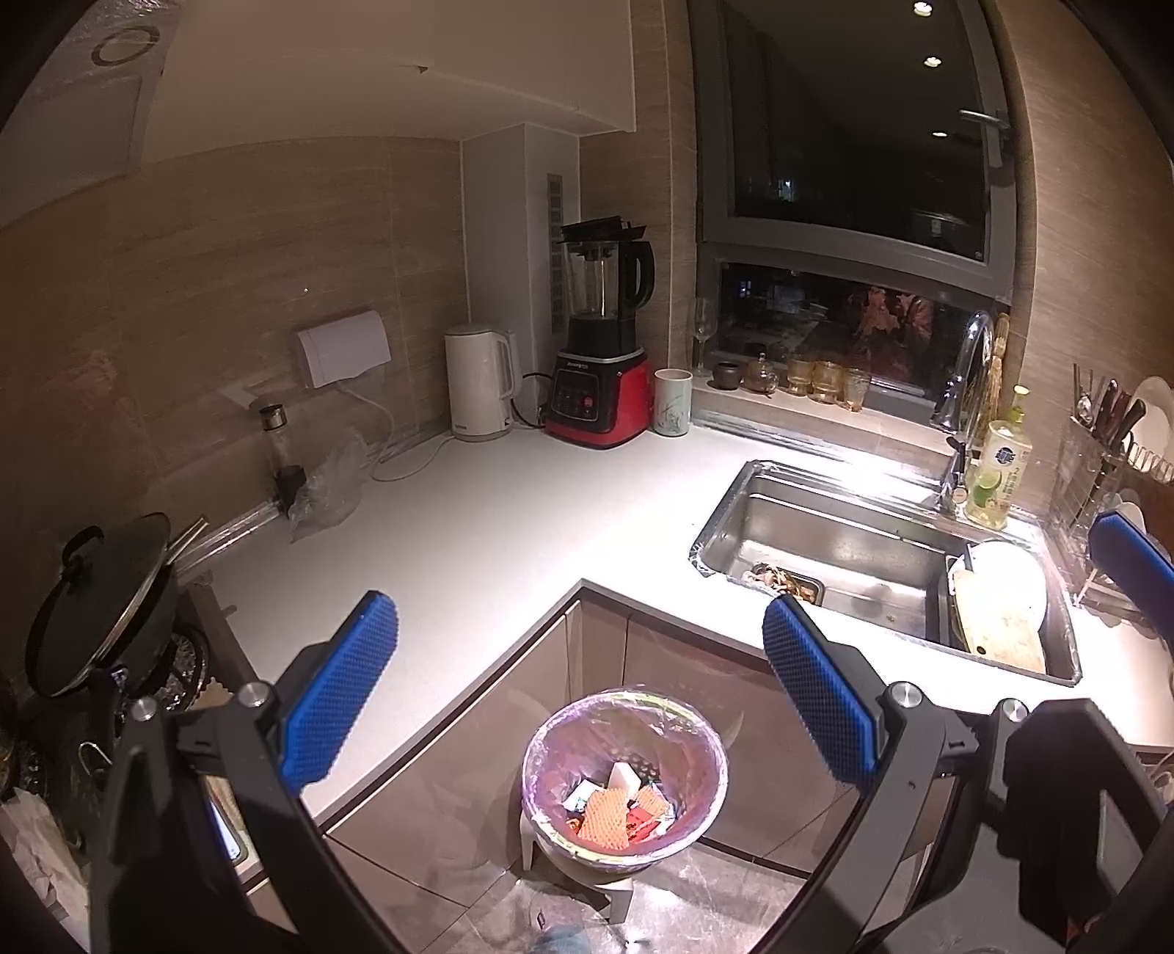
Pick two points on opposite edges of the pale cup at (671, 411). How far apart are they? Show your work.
Physical size ≈ 15.2 cm
Endpoints: (670, 437), (673, 369)
Size in the image = √((673 − 670)² + (437 − 369)²) = 68 px
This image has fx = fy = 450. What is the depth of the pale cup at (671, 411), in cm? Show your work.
Distance from the camera = focal length × physical size ÷ size in the image = 450 × 15.2 ÷ 68 = 100.6 cm
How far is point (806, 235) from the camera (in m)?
0.827
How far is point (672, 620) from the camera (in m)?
0.549
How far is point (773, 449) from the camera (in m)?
0.934
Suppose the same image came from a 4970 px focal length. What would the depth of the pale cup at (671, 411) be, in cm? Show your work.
Distance from the camera = focal length × physical size ÷ size in the image = 4970 × 15.2 ÷ 68 = 1110.9 cm
